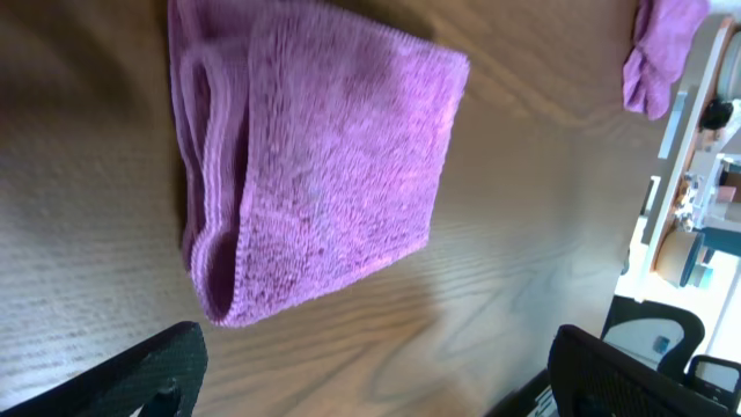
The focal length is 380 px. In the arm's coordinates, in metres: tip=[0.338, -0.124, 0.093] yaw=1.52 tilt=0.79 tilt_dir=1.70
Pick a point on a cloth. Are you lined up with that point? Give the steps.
Cloth: at (317, 96)
Where the gripper would land, going straight down: (263, 269)
Offset right in the image ≈ 0.023 m
Offset up in the image ≈ 0.057 m
Image right, in the arm's axes = (cos(yaw), sin(yaw)) = (cos(1.52), sin(1.52)) = (0.051, 0.999)
Image up, in the arm's axes = (-sin(yaw), cos(yaw)) = (-0.999, 0.051)
Move = offset right × image right + offset up × image up = 0.023 × (0.051, 0.999) + 0.057 × (-0.999, 0.051) = (-0.056, 0.026) m
Target = tip + move = (0.338, -0.124) + (-0.056, 0.026) = (0.282, -0.098) m
Length of the move = √((-0.056)² + 0.026²) = 0.062 m
Lined up (within 0.02 m)? 0.062 ≥ 0.02, so no
